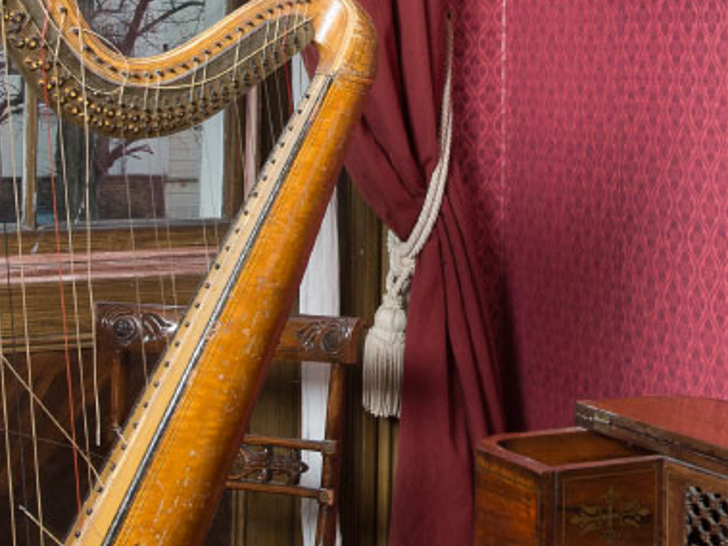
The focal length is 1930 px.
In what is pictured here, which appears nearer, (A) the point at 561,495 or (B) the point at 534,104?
(A) the point at 561,495

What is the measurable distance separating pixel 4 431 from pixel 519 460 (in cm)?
123

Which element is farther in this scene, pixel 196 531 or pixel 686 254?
pixel 686 254

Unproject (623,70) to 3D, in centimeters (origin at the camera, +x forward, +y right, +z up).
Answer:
(325, 44, 34)

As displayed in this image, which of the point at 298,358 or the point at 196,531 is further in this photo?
the point at 298,358

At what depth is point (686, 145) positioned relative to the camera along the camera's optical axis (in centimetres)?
310

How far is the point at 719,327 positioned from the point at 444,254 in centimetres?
63

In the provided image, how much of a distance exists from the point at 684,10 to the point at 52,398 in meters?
1.29

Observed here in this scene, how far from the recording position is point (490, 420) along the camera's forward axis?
3516 mm

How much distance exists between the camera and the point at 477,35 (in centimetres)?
364

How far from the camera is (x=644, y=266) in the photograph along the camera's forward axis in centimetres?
322

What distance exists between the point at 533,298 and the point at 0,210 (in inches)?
37.4

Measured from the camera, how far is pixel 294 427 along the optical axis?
3621mm

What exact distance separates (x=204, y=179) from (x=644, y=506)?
4.47 feet

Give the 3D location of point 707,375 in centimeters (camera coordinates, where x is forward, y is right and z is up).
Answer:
(305, 55, -16)

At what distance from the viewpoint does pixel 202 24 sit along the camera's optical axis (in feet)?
11.6

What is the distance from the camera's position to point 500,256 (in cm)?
366

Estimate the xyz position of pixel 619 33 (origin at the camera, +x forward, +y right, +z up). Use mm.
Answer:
(3249, 432, 406)

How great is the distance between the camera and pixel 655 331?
319cm

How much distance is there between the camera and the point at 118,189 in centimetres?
348

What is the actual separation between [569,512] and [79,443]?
1244 mm
